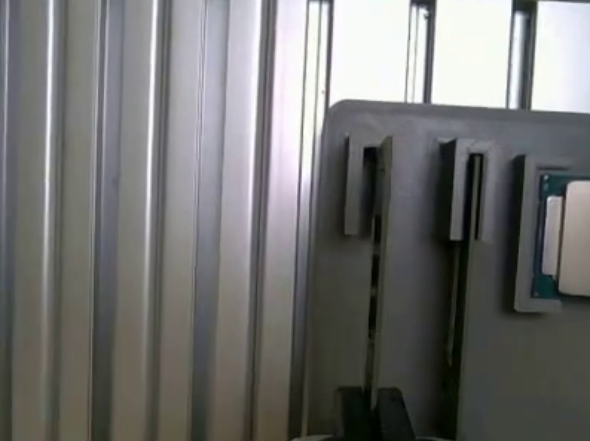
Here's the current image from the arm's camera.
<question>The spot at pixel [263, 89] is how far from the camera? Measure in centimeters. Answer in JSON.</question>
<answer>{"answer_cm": 23.0}</answer>
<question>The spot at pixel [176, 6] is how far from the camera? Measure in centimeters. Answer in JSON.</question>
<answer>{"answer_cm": 22.9}</answer>
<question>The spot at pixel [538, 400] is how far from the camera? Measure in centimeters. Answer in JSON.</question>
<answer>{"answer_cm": 21.9}</answer>
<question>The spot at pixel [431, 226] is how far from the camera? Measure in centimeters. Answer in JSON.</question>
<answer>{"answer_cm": 21.9}</answer>
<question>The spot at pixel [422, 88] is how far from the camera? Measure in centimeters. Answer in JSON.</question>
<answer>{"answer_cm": 22.8}</answer>
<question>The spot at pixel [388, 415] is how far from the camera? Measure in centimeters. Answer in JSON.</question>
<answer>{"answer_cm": 13.2}</answer>
